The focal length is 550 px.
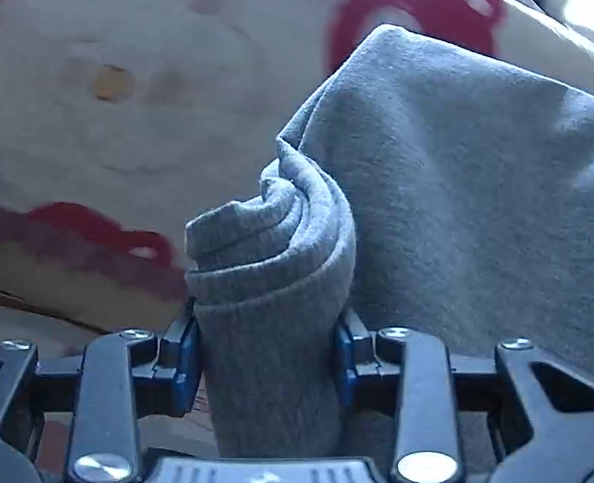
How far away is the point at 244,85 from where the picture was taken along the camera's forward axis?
64.0 centimetres

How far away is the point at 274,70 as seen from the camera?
640 mm

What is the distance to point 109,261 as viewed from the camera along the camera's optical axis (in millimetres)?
713

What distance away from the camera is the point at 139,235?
0.69 m

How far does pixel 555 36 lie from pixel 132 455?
82.3cm

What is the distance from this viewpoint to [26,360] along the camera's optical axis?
90mm

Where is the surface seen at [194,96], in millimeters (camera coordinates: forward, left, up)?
(636, 121, 171)

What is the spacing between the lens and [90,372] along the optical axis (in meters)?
0.09

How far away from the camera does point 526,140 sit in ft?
0.66

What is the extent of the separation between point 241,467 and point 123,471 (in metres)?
0.02

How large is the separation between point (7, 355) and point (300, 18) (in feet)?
2.00

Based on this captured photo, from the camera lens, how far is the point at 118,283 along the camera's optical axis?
728mm

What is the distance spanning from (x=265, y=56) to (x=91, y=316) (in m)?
0.43

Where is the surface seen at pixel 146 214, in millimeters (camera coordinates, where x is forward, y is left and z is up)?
(684, 188, 33)
